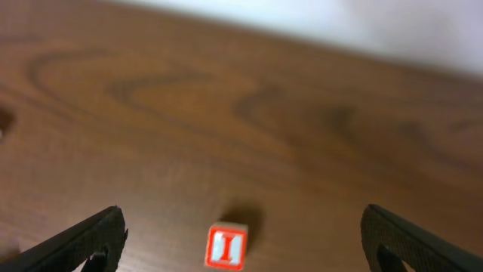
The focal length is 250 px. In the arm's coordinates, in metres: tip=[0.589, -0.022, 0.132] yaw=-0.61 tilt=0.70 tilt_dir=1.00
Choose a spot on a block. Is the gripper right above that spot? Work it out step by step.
Block: pixel (229, 233)
Where the gripper would land: (244, 211)
Error right in the image ≈ -0.012 m
Error up in the image ≈ -0.017 m
Image right, in the arm's axes = (cos(yaw), sin(yaw)) = (cos(-0.61), sin(-0.61)) = (0.820, -0.573)
Image up, in the arm's axes = (-sin(yaw), cos(yaw)) = (0.573, 0.820)
Move = error right × image right + error up × image up = -0.012 × (0.820, -0.573) + (-0.017) × (0.573, 0.820) = (-0.020, -0.007) m
Goal = tip + move = (0.589, -0.022) + (-0.020, -0.007) = (0.569, -0.029) m
Distance to move = √((-0.020)² + (-0.007)²) = 0.021 m
Lined up (within 0.02 m)? 0.021 ≥ 0.02, so no
